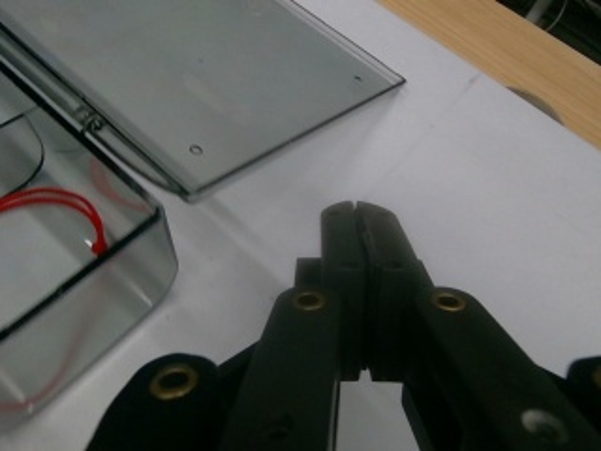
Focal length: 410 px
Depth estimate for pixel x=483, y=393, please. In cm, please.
5.1 centimeters

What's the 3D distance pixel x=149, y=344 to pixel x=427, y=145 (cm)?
12.7 centimeters

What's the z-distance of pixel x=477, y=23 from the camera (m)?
0.243 meters

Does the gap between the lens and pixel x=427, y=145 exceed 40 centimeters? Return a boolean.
false

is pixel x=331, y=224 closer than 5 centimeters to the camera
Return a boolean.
false

